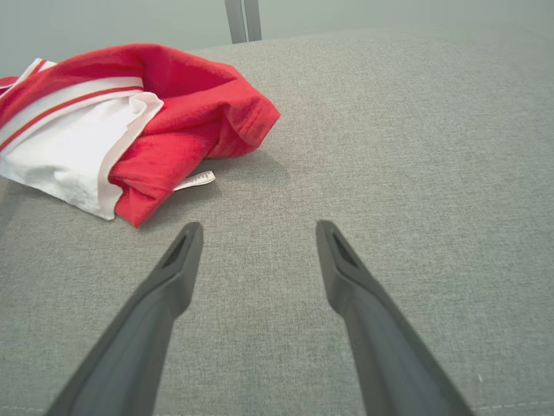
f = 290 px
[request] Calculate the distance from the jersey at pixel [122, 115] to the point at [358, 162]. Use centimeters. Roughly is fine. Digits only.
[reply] 19
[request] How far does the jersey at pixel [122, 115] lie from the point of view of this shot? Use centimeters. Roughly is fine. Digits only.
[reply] 21
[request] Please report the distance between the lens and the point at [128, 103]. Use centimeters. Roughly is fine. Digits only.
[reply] 22
